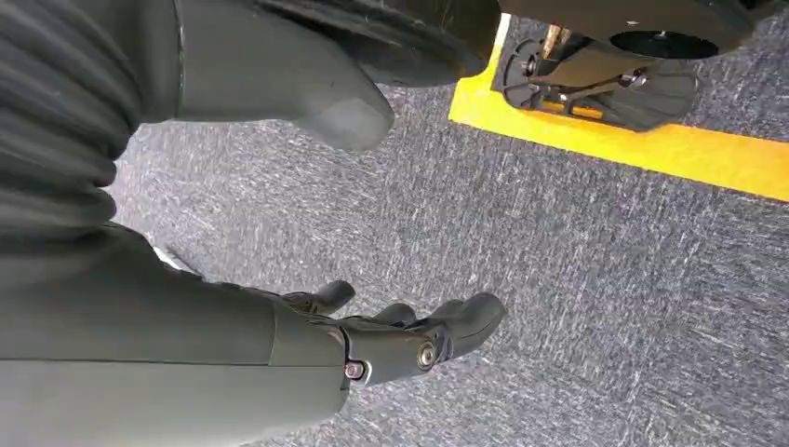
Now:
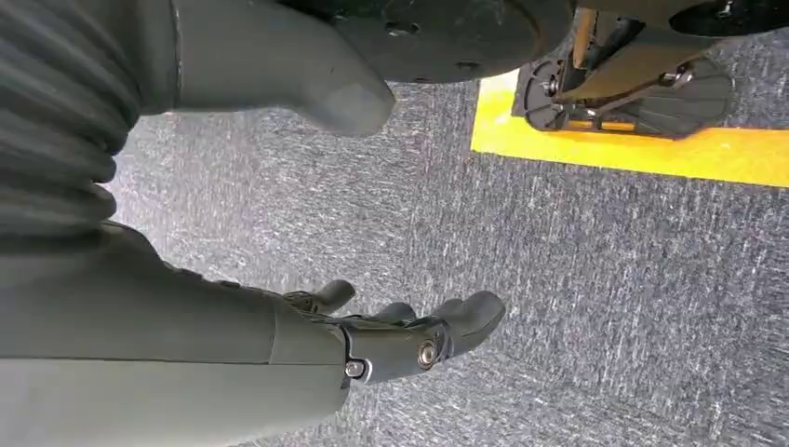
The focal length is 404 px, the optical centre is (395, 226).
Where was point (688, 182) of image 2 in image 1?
[643, 173]
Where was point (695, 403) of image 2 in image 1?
[618, 372]
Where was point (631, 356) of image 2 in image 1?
[571, 327]
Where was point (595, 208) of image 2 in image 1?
[558, 188]
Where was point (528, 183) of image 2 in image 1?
[499, 159]
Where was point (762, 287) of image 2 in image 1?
[690, 275]
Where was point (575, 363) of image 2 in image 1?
[522, 329]
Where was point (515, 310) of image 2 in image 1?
[474, 277]
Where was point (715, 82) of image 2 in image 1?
[680, 81]
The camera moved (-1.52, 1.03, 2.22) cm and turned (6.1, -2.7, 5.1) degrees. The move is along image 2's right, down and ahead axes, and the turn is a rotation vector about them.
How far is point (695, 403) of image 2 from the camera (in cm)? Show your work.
Match in image 1: (618, 372)
Lens distortion: small
Corrected for the turn = (618, 372) rotated by (-6.1, 2.7, -5.1) degrees = (669, 405)
Parallax in x = 669 - 695 = -26 px
Pixels from centre = 669 - 395 = 274 px
Depth = (focal length * move right - pixels from centre * move ahead) / parallax = (404 * (-1.52) - 274 * 2.22) / (-26) = (-614.08 - 608.28) / (-26) = -1222.36 / (-26) = 47.0 cm
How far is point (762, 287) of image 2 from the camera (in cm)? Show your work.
Match in image 1: (690, 275)
Lens distortion: small
Corrected for the turn = (690, 275) rotated by (-6.1, 2.7, -5.1) degrees = (731, 293)
Parallax in x = 731 - 762 = -31 px
Pixels from centre = 731 - 395 = 336 px
Depth = (focal length * move right - pixels from centre * move ahead) / parallax = (404 * (-1.52) - 336 * 2.22) / (-31) = (-614.08 - 745.92) / (-31) = -1360 / (-31) = 43.9 cm
